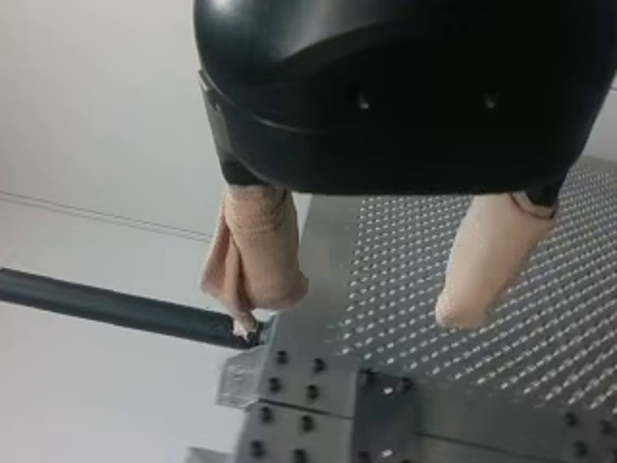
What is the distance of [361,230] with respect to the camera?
2.212ft

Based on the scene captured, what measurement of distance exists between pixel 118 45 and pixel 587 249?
1236 mm

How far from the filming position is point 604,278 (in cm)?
67.4

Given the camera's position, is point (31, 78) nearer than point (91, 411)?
No

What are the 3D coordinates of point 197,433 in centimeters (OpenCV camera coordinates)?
(-24.5, 44.8, 130.7)

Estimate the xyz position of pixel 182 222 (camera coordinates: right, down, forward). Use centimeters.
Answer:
(-37.5, -2.5, 177.5)

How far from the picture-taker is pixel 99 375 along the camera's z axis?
1.404 meters

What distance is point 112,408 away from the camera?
1.330 m

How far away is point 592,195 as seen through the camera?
0.885 m

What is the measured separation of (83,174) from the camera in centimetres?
172.9

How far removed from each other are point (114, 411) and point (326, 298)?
949 millimetres

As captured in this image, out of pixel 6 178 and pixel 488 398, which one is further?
pixel 6 178

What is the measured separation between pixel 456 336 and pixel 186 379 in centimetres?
103.0

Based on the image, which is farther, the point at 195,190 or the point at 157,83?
the point at 195,190

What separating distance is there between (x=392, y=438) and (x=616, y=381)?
0.244 metres

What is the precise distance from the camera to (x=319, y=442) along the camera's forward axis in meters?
0.409

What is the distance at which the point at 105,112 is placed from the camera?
161.6cm

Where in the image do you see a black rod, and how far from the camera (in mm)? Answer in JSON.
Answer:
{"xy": [74, 298], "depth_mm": 540}
